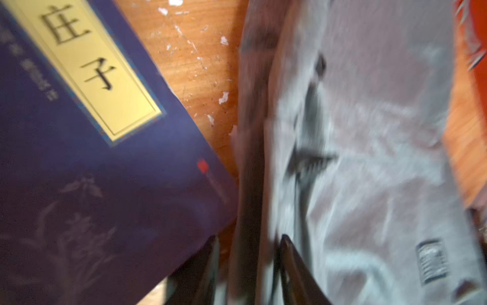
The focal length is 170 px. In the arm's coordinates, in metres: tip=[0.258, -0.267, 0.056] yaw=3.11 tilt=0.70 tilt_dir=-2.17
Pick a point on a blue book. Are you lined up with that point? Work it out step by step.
Blue book: at (119, 188)
Spot straight below the gripper: (232, 233)
Error right in the image: about -0.064 m
Error up in the image: about 0.029 m
Image right, in the arm's axes = (cos(yaw), sin(yaw)) = (cos(3.11), sin(3.11)) = (-1.000, 0.032)
Image up, in the arm's axes = (-sin(yaw), cos(yaw)) = (-0.032, -1.000)
Move = error right * image right + error up * image up = -0.064 * (-1.000, 0.032) + 0.029 * (-0.032, -1.000) = (0.063, -0.031) m
Target = tip + move = (0.258, -0.267) + (0.063, -0.031) = (0.321, -0.298) m
Distance to move = sqrt(0.063^2 + (-0.031)^2) = 0.070 m
Lined up (within 0.02 m)? 0.070 >= 0.02, so no
